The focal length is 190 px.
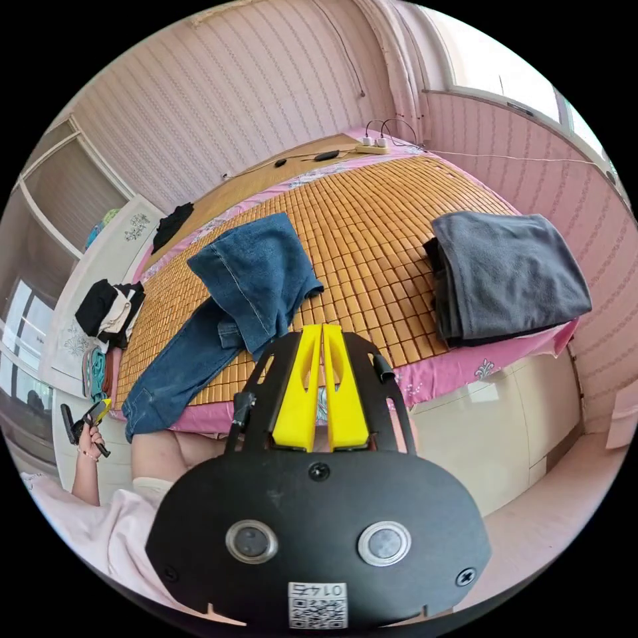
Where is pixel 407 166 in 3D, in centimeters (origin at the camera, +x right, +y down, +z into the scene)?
(40.2, -73.4, 62.3)

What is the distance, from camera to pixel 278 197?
2.616 ft

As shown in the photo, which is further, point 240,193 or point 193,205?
point 193,205

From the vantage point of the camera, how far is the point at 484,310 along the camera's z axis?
23.4 cm

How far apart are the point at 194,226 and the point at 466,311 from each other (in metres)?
1.61

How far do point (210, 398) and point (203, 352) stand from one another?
0.13 m

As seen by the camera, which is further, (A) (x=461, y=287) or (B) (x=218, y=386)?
(B) (x=218, y=386)

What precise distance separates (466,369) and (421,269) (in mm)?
238

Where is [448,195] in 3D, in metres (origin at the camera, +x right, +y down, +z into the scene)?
(0.454, -0.457, 0.471)

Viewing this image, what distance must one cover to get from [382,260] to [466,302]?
0.758 feet

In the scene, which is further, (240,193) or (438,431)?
(240,193)

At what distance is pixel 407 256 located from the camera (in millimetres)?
408

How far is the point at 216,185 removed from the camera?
4.956 feet

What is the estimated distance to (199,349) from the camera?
0.48 meters

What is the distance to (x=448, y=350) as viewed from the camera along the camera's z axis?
0.30 m

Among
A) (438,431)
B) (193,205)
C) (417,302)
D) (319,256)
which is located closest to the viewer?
(417,302)

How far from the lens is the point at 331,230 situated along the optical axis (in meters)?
0.54

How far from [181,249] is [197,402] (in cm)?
105.2

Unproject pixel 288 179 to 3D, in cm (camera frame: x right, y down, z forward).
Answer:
(-18.0, -83.7, 87.9)

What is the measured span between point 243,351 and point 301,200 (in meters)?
0.67

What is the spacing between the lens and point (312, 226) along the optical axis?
1.908 feet

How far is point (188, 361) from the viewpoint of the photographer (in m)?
0.48

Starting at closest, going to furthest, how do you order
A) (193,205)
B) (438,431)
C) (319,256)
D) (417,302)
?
(417,302) → (319,256) → (438,431) → (193,205)
